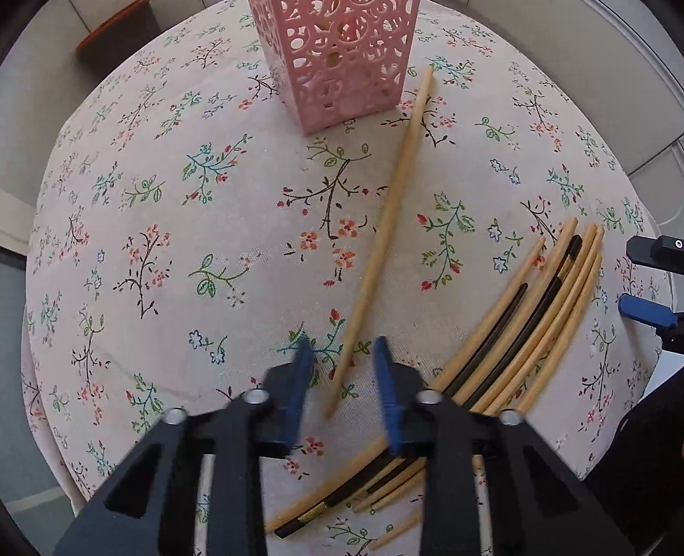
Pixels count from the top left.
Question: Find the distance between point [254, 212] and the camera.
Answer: about 13.8 cm

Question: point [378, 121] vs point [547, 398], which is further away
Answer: point [378, 121]

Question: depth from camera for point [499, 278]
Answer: about 12.9 cm

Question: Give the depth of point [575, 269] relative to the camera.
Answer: about 12.3 cm

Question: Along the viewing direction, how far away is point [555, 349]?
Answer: about 11.8 cm

